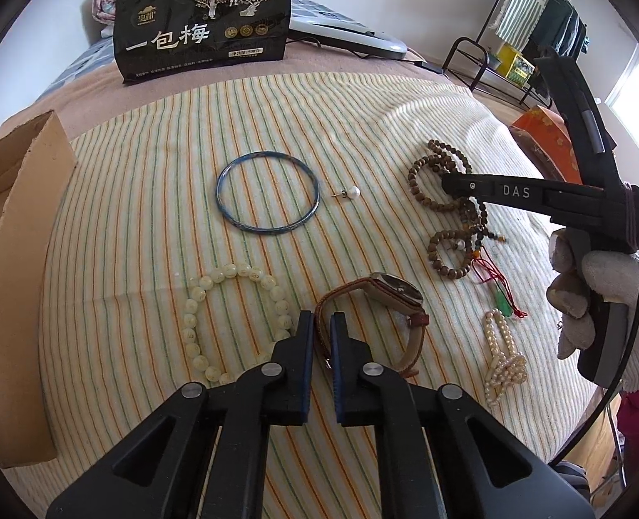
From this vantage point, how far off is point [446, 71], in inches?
Approximately 55.4 in.
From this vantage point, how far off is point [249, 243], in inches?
Approximately 5.7 in.
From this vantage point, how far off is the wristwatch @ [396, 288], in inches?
Approximately 5.3 in.
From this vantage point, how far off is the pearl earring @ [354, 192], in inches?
Approximately 6.7 in.
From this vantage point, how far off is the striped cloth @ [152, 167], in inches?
Approximately 6.1 in.
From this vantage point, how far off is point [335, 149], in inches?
Approximately 7.6 in.
